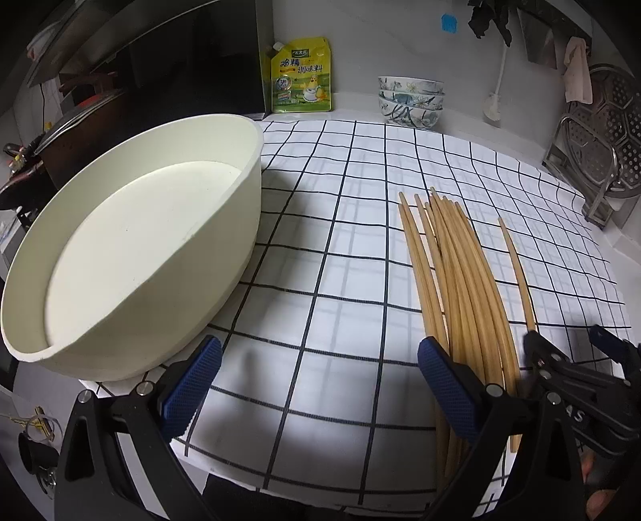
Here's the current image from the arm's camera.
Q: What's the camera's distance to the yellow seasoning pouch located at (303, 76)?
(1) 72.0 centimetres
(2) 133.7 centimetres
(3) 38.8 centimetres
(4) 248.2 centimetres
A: 3
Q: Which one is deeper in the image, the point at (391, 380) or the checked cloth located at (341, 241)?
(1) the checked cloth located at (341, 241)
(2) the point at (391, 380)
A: 1
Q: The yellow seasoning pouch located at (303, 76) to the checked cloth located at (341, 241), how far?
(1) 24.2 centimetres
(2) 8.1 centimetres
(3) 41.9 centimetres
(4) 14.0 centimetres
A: 3
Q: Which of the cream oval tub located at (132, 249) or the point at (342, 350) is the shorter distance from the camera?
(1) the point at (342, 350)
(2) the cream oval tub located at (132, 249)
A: 1
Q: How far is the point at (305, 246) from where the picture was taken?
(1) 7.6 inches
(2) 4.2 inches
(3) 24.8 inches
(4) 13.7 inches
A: 1
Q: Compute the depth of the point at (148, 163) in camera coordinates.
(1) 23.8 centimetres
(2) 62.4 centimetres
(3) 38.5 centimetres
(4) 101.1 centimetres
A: 1
